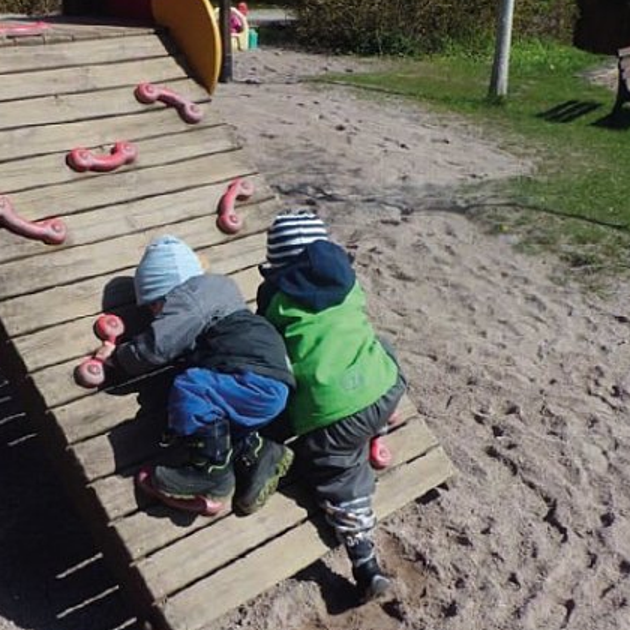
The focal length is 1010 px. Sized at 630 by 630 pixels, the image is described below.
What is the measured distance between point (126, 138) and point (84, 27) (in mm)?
1071

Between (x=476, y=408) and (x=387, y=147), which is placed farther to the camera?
(x=387, y=147)

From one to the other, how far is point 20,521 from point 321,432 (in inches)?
53.3

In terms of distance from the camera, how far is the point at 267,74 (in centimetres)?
1448

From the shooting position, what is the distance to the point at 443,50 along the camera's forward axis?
17.4 m

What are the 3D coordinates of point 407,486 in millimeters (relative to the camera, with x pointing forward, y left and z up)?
(3934, -357, -665)

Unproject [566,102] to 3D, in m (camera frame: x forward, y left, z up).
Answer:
(12.99, -3.19, 2.70)

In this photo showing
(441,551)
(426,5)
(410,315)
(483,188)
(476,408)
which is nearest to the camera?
(441,551)

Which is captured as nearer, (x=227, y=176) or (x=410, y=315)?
(x=227, y=176)

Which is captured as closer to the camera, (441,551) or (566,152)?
(441,551)

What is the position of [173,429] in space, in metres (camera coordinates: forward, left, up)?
(3.31, 0.47, -0.38)

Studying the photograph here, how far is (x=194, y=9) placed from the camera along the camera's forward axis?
4.83 metres

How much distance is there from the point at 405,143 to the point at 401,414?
6455 millimetres

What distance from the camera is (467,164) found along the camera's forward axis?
31.1ft

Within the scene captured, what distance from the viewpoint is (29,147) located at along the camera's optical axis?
4030 mm

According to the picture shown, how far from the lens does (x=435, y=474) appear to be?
160 inches

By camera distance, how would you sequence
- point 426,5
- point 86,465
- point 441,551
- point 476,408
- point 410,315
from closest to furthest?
1. point 86,465
2. point 441,551
3. point 476,408
4. point 410,315
5. point 426,5

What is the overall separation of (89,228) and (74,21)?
2073 millimetres

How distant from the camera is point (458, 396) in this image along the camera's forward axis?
511 centimetres

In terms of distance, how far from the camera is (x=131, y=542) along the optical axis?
10.6 ft

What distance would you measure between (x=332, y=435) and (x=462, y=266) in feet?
11.5

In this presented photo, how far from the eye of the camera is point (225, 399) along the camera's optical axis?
3342 millimetres

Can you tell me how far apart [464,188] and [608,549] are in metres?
5.12
